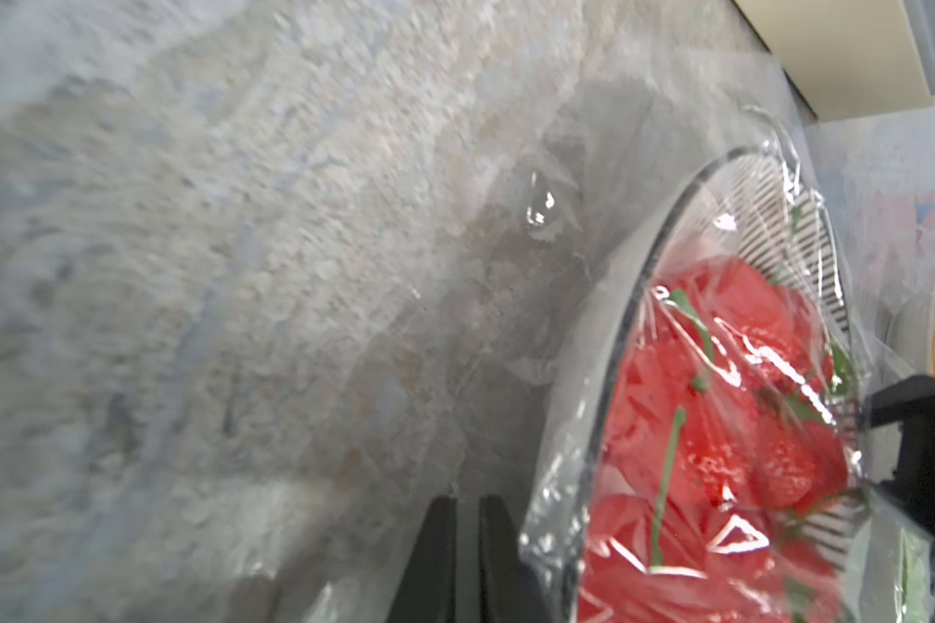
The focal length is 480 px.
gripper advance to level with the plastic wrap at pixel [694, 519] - 1.8 cm
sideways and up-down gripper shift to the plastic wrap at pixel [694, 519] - right 5.7 cm and down 2.7 cm
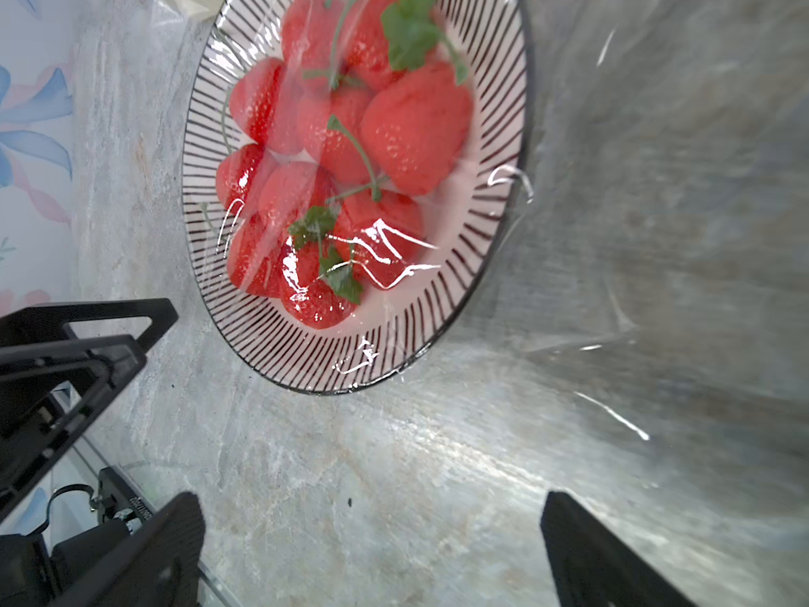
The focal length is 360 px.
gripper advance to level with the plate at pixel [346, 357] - 7.6 cm
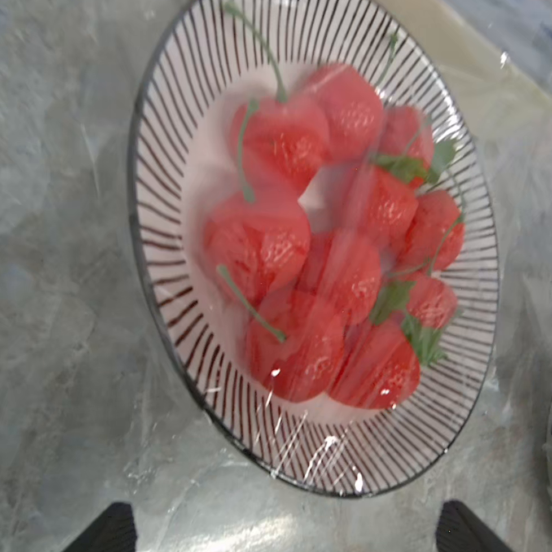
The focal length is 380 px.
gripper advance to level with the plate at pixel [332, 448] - 4.5 cm
